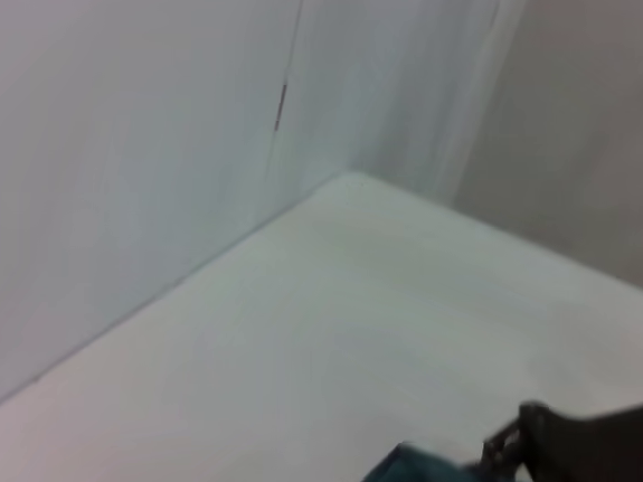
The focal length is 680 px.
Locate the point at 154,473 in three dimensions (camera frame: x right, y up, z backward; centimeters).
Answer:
(-10.0, -14.0, -41.3)

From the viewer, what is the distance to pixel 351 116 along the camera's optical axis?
0.776m

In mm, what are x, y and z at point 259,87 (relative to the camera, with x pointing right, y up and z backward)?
(-49, 122, -547)

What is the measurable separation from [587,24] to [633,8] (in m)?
0.088

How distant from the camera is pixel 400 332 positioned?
1.945 feet

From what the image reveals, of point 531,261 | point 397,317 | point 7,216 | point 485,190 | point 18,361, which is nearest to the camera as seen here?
point 7,216

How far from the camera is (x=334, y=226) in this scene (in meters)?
0.726

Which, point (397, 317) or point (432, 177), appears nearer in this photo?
point (397, 317)

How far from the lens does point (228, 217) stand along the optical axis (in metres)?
0.601

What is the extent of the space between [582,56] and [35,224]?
1.326 meters

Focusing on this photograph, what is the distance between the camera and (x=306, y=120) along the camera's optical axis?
66.2 centimetres

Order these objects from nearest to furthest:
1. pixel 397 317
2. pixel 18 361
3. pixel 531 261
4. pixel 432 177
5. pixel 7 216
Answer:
pixel 7 216 < pixel 18 361 < pixel 397 317 < pixel 531 261 < pixel 432 177

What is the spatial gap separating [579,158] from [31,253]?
4.425 ft

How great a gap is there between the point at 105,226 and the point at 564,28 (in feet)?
4.140

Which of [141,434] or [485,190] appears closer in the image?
[141,434]

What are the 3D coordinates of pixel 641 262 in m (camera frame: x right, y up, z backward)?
(0.703, -0.047, -1.505)

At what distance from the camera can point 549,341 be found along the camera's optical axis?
2.088ft

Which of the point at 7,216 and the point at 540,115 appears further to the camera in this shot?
the point at 540,115

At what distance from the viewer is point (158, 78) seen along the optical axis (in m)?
0.422

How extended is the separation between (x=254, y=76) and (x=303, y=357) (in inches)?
8.75

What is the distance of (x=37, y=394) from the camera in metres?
0.440

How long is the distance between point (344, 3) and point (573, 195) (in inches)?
42.15

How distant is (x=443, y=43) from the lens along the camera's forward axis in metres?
0.985
